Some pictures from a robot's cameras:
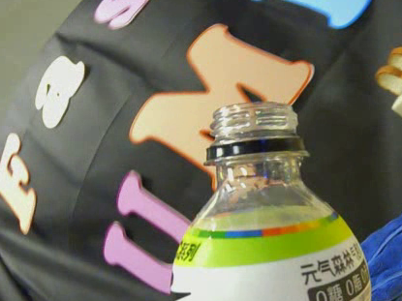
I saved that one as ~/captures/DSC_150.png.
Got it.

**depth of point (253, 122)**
Approximately 9.0cm.

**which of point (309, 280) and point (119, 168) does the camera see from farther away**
Point (119, 168) lies farther out.

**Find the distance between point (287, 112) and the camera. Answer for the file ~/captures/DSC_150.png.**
I'd estimate 9.1cm.

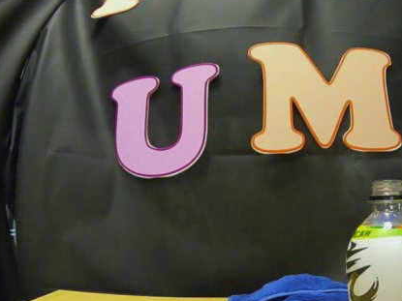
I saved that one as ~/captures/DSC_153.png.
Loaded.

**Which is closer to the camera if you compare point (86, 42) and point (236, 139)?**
Point (236, 139) is closer.

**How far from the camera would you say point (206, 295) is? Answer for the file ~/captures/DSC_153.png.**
The camera is 62.5cm from point (206, 295).

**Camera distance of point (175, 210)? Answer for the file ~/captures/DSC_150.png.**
It's 70.9cm away.

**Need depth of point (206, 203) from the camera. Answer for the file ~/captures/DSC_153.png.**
About 68.1cm from the camera.

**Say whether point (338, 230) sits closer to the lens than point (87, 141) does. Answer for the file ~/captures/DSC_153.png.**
yep

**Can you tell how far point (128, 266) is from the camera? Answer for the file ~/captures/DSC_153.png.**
It's roughly 67.5cm from the lens.

